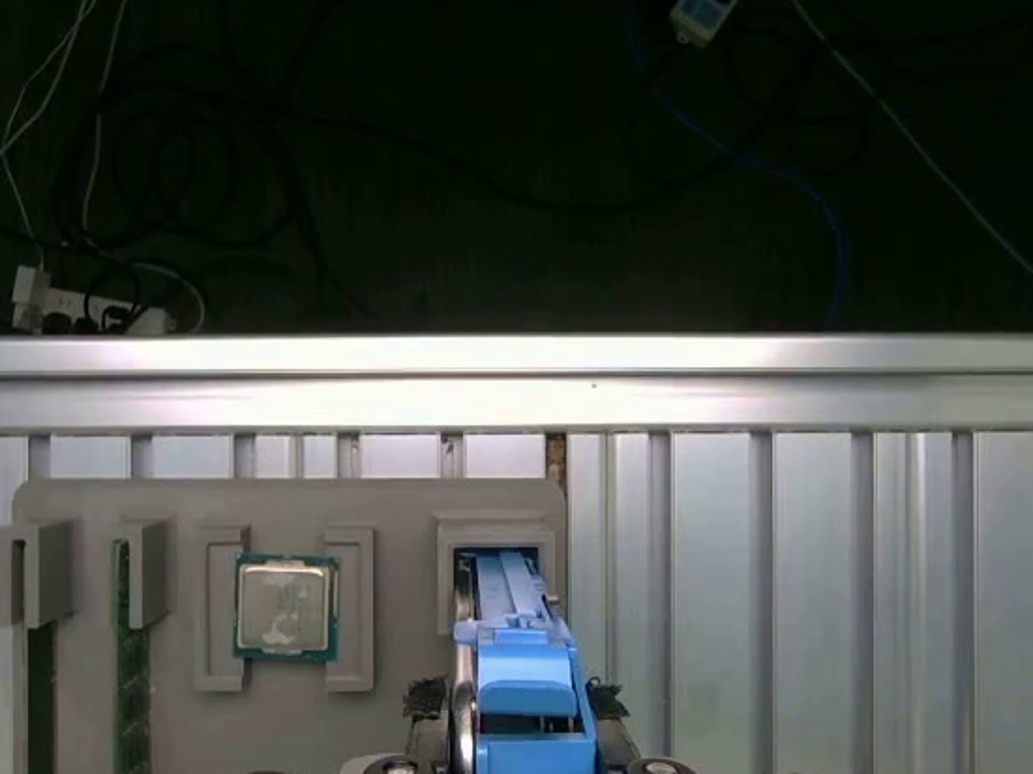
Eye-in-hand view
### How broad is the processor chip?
~0.036 m

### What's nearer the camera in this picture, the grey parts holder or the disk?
the disk

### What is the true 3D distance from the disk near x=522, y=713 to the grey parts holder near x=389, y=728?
~0.155 m

